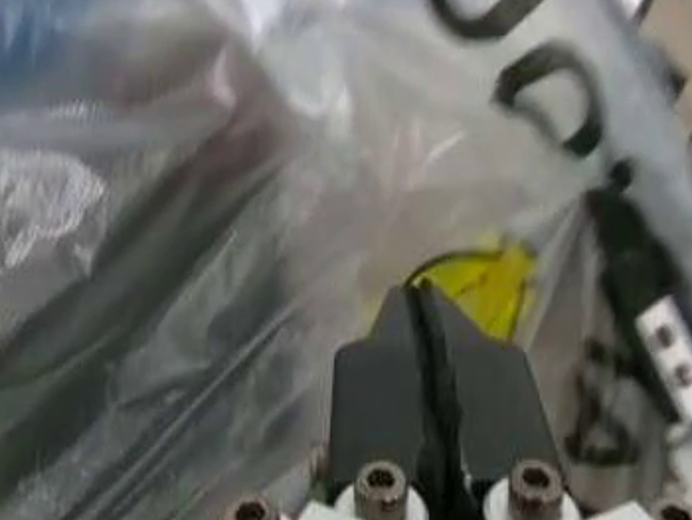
Measure the straight-line distance from the spot at <607, 261> to the spot at <643, 228>. (Unit: meters)
approximately 0.013 m
Measure the straight-line distance from the spot at <519, 38> to the spot at <677, 188>. (Unit: meters)
approximately 0.057 m
Measure the straight-line distance from the spot at <388, 74> to the spot at <519, 56>. (Unit: meters)
approximately 0.035 m
Checking: how far is the spot at <388, 74> from my camera right now? (Unit: meters)
approximately 0.173 m
What depth does the camera see the spot at <677, 188> at? (Unit: meters)
approximately 0.181 m
How far is the spot at <643, 228> from where the picture was taken? (Unit: meters)
approximately 0.190 m
How far into the scene is the spot at <505, 145>, counting from the camera? (Unit: meters)
approximately 0.184 m
